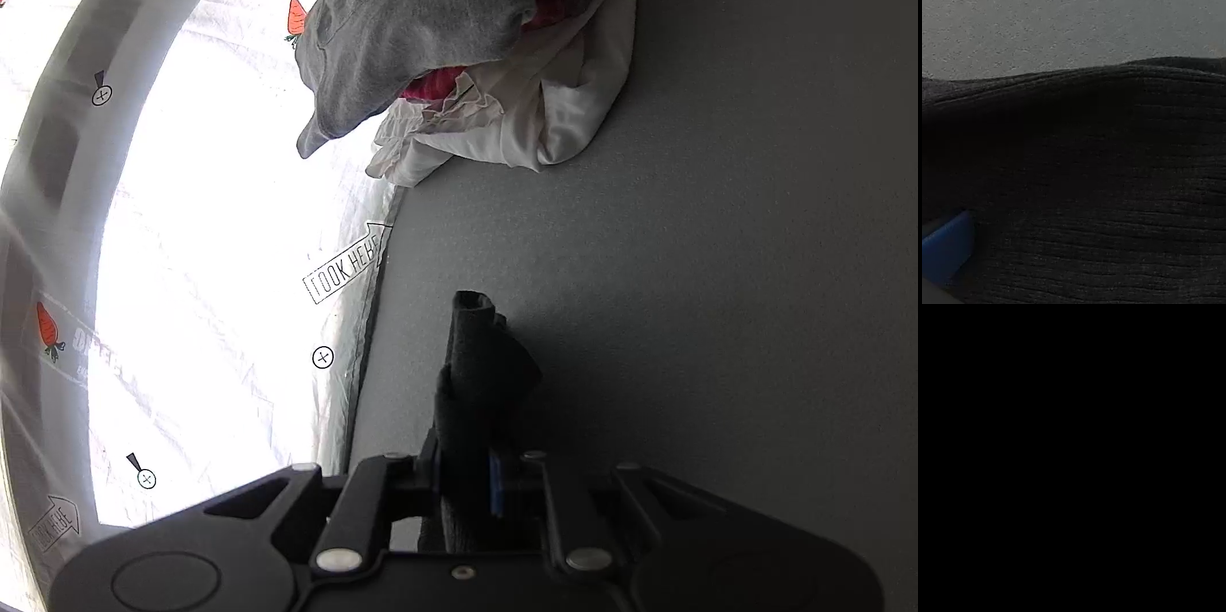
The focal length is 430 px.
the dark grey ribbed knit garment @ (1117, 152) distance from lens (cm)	14.7
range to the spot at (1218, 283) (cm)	13.6
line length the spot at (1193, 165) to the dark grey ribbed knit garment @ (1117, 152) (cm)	2.7
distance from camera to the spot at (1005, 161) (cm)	14.9
